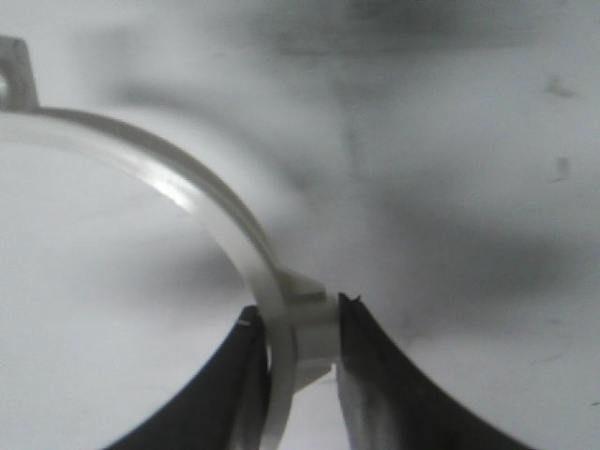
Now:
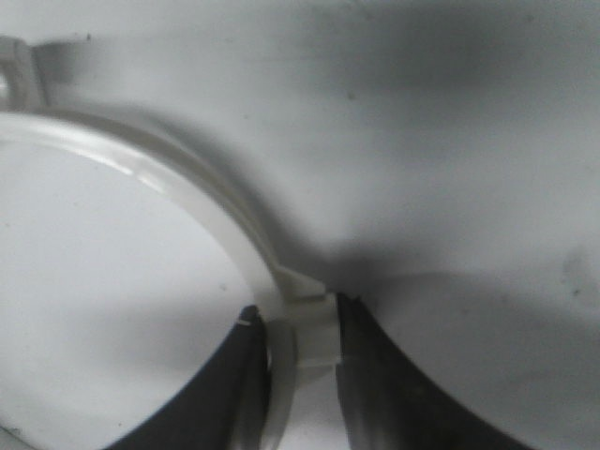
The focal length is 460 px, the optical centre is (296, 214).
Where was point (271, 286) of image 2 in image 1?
moved
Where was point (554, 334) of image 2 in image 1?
out of view
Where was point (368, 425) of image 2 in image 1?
on the gripper
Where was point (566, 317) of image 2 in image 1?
out of view
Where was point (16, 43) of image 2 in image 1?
moved
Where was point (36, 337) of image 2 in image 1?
out of view
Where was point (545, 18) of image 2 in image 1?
out of view
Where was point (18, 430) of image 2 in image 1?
out of view
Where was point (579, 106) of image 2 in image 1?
out of view
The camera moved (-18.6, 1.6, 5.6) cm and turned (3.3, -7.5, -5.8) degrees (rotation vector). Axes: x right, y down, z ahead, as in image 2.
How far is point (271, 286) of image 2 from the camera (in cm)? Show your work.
In image 1: it moved, so can't triangulate
Estimated depth ≈ 10.7 cm
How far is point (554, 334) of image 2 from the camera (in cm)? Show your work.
In image 1: out of view, so can't triangulate
Estimated depth ≈ 12.1 cm
